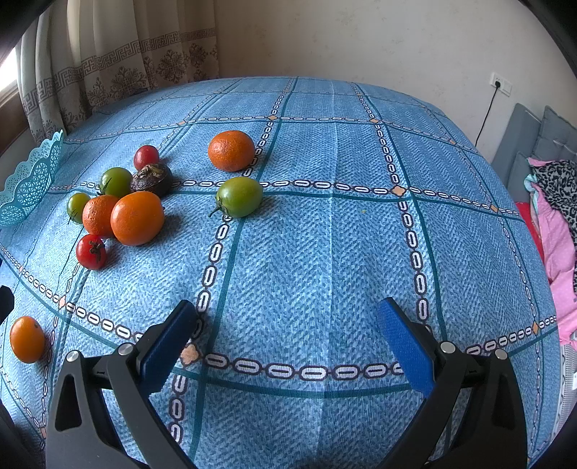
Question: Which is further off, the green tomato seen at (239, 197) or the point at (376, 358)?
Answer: green tomato seen at (239, 197)

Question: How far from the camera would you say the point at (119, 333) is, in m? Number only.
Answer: 0.098

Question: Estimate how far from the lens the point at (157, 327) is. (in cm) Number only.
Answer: 7.6

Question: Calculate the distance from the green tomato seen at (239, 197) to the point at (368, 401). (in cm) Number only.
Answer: 13.7

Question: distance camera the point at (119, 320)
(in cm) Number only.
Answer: 10.3

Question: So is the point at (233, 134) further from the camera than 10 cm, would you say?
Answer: Yes.

